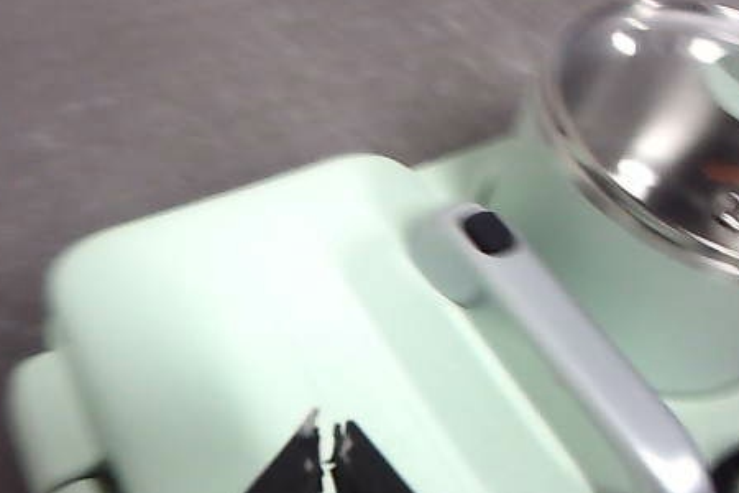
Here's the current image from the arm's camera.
To reach the lid, the hand has to go right.
The approach-axis offset between the TCP and the lid is 0.19 m.
